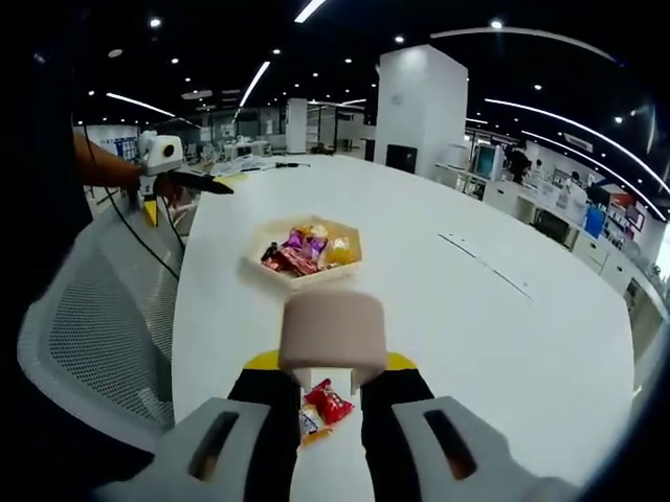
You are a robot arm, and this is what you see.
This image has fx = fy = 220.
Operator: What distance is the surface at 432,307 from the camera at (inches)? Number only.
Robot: 11.6
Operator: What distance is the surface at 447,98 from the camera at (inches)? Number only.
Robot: 91.0
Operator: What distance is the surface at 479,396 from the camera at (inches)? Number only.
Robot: 6.4
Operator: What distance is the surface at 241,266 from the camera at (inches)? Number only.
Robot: 14.2
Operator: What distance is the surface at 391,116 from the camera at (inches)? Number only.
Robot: 112.0
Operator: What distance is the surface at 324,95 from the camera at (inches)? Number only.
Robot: 214.7
